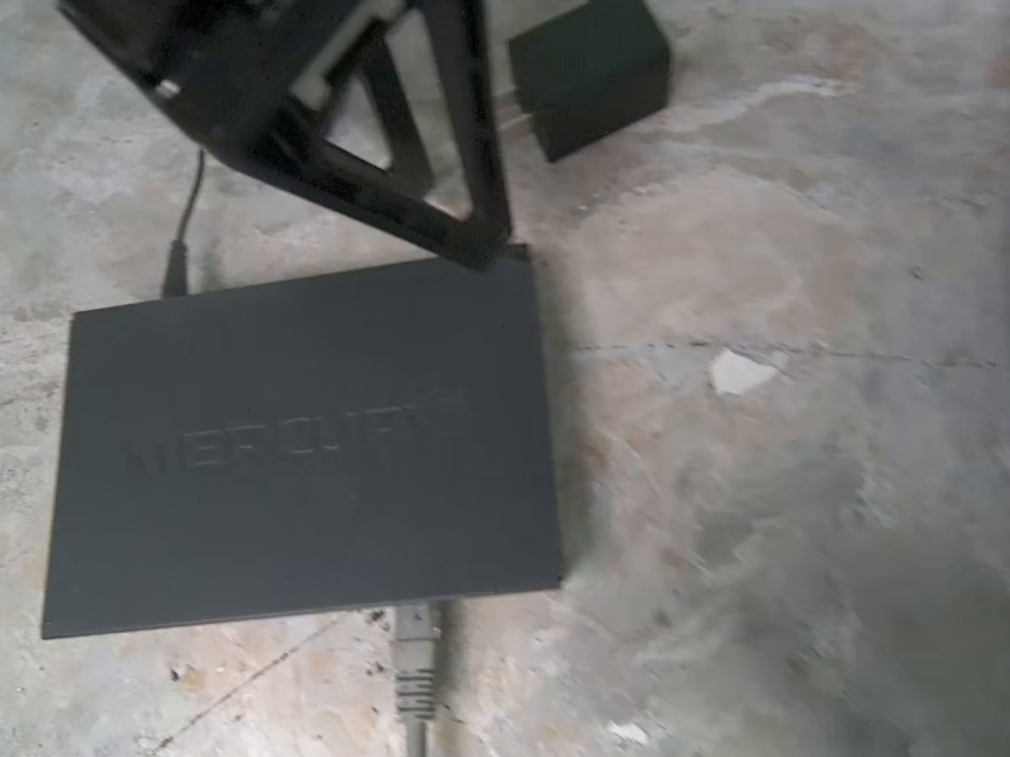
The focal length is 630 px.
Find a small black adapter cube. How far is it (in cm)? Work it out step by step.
Position in the image: (593, 60)
Opposite edges: (521, 105), (663, 35)
Size in pixels = sqrt((663 - 521)**2 + (105 - 35)**2) = 158 px
True size ~ 5.2 cm
Depth = focal length * true size / size in pixels = 630 * 5.2 / 158 = 20.7 cm
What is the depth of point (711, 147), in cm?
23.0
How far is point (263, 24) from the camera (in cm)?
10.3
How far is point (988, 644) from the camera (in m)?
0.18
